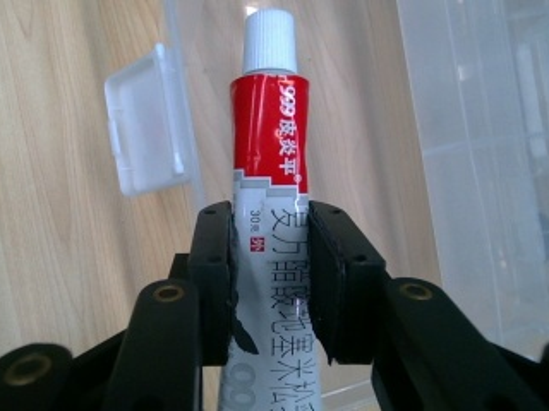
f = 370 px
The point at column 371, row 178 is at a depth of 31.0 cm.
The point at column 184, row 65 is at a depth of 26.8 cm.
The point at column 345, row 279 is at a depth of 7.6 cm.
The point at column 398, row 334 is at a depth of 6.6 cm.
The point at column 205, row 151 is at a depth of 27.1 cm.
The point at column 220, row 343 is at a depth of 7.8 cm.
